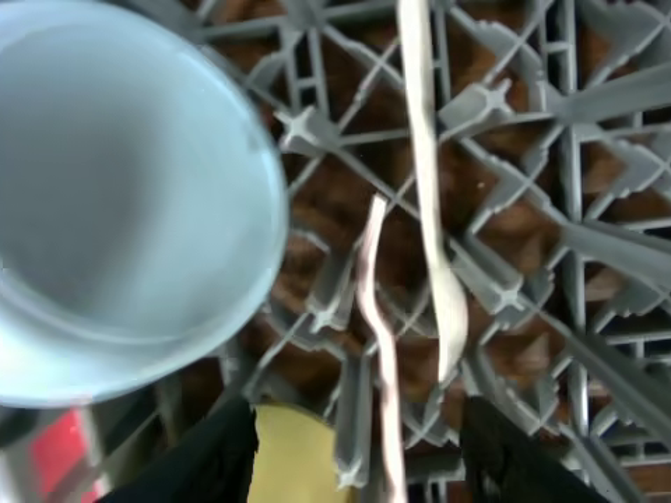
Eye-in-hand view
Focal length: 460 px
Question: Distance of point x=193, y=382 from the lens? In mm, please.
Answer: Depth: 237 millimeters.

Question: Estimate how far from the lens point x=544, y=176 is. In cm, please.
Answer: Looks like 19.7 centimeters.

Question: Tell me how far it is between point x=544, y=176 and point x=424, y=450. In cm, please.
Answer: Best guess: 14.7 centimeters.

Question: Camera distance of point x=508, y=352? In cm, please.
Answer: I'd say 21.7 centimeters.

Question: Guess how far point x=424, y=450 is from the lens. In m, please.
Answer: Depth: 0.230 meters.

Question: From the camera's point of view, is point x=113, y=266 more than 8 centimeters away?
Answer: yes

